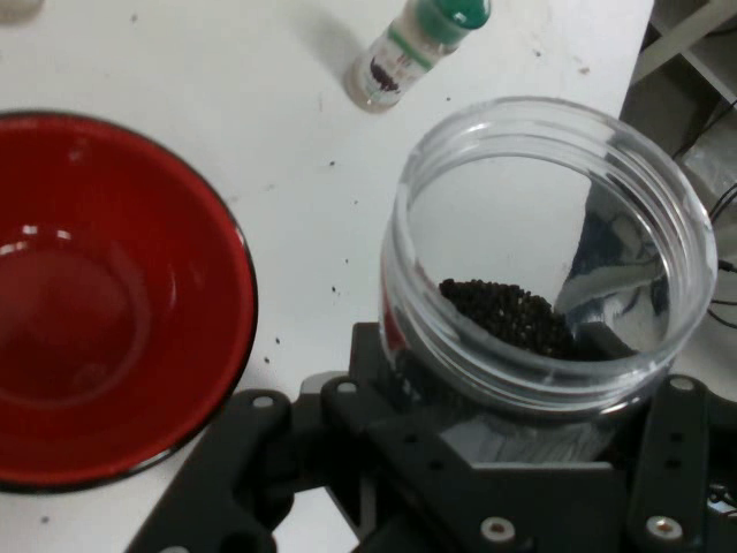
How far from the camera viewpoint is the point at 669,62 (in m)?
1.564

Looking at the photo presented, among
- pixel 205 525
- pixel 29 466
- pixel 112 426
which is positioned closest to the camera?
pixel 205 525

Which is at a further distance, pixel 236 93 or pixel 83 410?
pixel 236 93

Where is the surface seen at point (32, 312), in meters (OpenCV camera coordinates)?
(-0.152, 0.017, 0.317)

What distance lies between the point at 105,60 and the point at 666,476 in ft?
1.165

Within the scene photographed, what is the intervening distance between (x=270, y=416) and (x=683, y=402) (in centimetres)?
7.9

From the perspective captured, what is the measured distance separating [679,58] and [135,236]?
5.148 ft

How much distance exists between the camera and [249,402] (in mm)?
140

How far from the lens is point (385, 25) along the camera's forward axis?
475 millimetres

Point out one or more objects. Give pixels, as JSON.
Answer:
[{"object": "clear jar", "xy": [551, 248]}]

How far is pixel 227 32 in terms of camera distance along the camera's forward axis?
0.415 meters

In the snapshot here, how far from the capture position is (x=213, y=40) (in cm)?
40.9

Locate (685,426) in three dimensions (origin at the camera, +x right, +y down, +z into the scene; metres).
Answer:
(0.057, 0.027, 0.126)

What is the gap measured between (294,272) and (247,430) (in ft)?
0.868

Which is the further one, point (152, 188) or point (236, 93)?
point (236, 93)

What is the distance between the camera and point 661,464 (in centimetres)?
11.4

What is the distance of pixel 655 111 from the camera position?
1.495 m

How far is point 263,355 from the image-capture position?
370 millimetres
